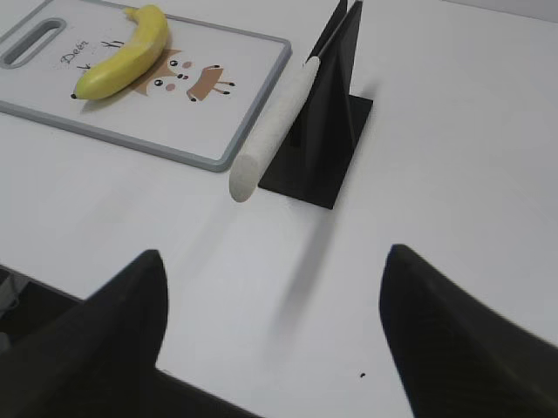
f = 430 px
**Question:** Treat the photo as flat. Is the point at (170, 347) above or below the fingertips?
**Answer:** Below

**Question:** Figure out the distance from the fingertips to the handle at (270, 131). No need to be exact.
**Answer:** Approximately 16 cm

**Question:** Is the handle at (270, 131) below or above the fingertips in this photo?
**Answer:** Above

